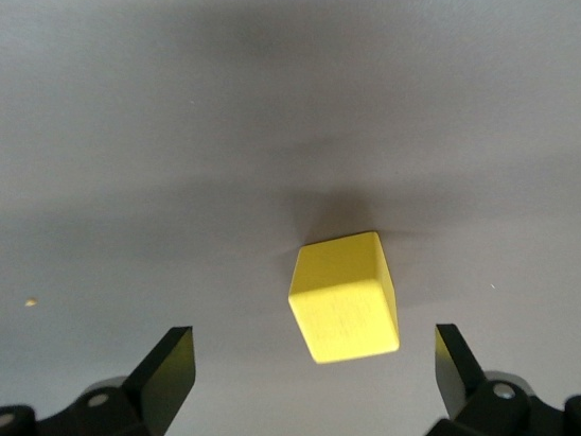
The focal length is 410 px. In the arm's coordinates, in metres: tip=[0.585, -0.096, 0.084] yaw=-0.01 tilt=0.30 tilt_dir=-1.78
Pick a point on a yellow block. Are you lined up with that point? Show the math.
Yellow block: pixel (342, 297)
Spot straight below the gripper: (332, 218)
Offset right in the image ≈ 0.009 m
Offset up in the image ≈ -0.018 m
Image right, in the arm's axes = (cos(yaw), sin(yaw)) = (cos(-0.01), sin(-0.01)) = (1.000, -0.010)
Image up, in the arm's axes = (-sin(yaw), cos(yaw)) = (0.010, 1.000)
Move = offset right × image right + offset up × image up = 0.009 × (1.000, -0.010) + (-0.018) × (0.010, 1.000) = (0.009, -0.018) m
Target = tip + move = (0.585, -0.096) + (0.009, -0.018) = (0.594, -0.114) m
Length of the move = √(0.009² + (-0.018)²) = 0.02012 m
Lined up (within 0.02 m)? 0.02012 ≥ 0.02, so no
